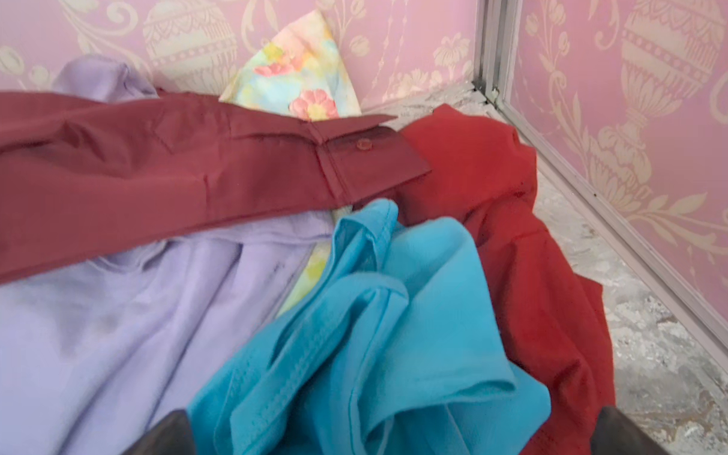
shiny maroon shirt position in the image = (x=90, y=174)
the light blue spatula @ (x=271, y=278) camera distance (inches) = no light blue spatula visible
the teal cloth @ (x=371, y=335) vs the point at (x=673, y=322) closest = teal cloth @ (x=371, y=335)
